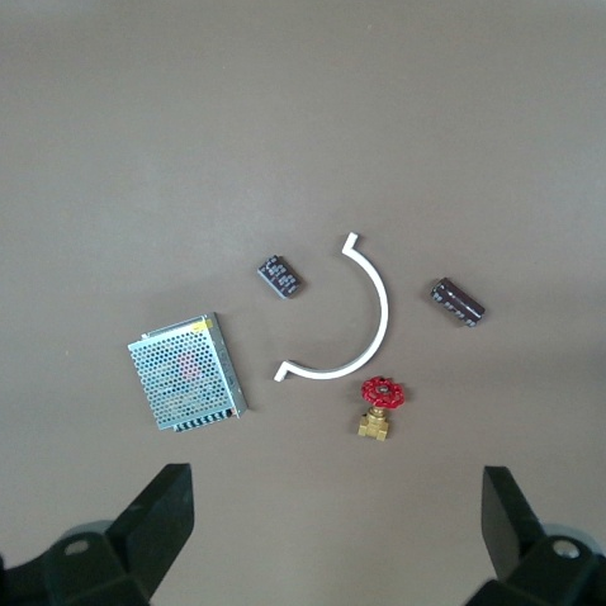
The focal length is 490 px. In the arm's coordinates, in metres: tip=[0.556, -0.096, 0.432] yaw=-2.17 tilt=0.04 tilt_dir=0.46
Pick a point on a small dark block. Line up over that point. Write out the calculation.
Small dark block: at (279, 275)
Where the gripper would land: (371, 332)
Error right in the image ≈ -0.105 m
Error up in the image ≈ 0.071 m
Image right, in the arm's axes = (cos(yaw), sin(yaw)) = (cos(-2.17), sin(-2.17)) = (-0.564, -0.826)
Image up, in the arm's axes = (-sin(yaw), cos(yaw)) = (0.826, -0.564)
Move = error right · image right + error up · image up = -0.105 · (-0.564, -0.826) + 0.071 · (0.826, -0.564) = (0.118, 0.047) m
New position = tip + move = (0.556, -0.096) + (0.118, 0.047) = (0.674, -0.049) m
Distance to move = √(0.118² + 0.047²) = 0.127 m
Lined up before the move (within 0.02 m)? 0.127 ≥ 0.02, so no
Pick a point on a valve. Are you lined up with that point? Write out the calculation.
Valve: at (378, 406)
Where the gripper would land: (371, 332)
Error right in the image ≈ 0.008 m
Error up in the image ≈ -0.083 m
Image right, in the arm's axes = (cos(yaw), sin(yaw)) = (cos(-2.17), sin(-2.17)) = (-0.564, -0.826)
Image up, in the arm's axes = (-sin(yaw), cos(yaw)) = (0.826, -0.564)
Move = error right · image right + error up · image up = 0.008 · (-0.564, -0.826) + (-0.083) · (0.826, -0.564) = (-0.073, 0.040) m
New position = tip + move = (0.556, -0.096) + (-0.073, 0.040) = (0.483, -0.056) m
Distance to move = √((-0.073)² + 0.040²) = 0.083 m
Lined up (within 0.02 m)? 0.083 ≥ 0.02, so no
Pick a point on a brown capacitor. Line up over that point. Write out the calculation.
Brown capacitor: at (458, 303)
Where the gripper would land: (371, 332)
Error right in the image ≈ 0.103 m
Error up in the image ≈ 0.035 m
Image right, in the arm's axes = (cos(yaw), sin(yaw)) = (cos(-2.17), sin(-2.17)) = (-0.564, -0.826)
Image up, in the arm's axes = (-sin(yaw), cos(yaw)) = (0.826, -0.564)
Move = error right · image right + error up · image up = 0.103 · (-0.564, -0.826) + 0.035 · (0.826, -0.564) = (-0.029, -0.105) m
New position = tip + move = (0.556, -0.096) + (-0.029, -0.105) = (0.527, -0.201) m
Distance to move = √((-0.029)² + (-0.105)²) = 0.109 m
Lined up before the move (within 0.02 m)? 0.109 ≥ 0.02, so no
